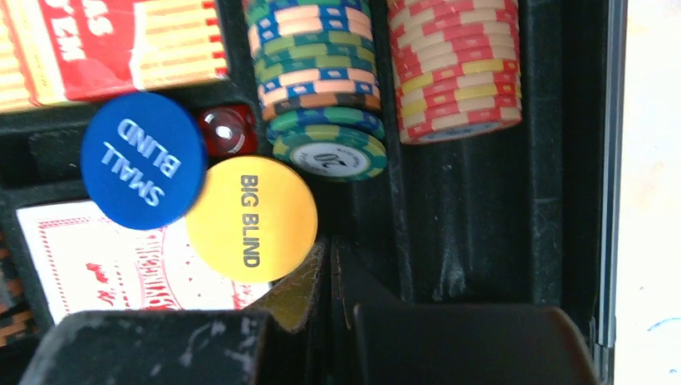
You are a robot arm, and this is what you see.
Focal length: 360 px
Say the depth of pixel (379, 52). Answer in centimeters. 11.8 centimeters
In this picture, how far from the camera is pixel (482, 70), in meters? 0.100 meters
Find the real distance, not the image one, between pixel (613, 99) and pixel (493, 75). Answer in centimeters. 3.3 centimeters
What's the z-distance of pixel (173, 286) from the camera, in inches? 5.5 inches
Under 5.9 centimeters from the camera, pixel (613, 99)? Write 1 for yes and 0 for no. 0
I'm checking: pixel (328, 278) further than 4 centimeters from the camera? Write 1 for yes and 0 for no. 1
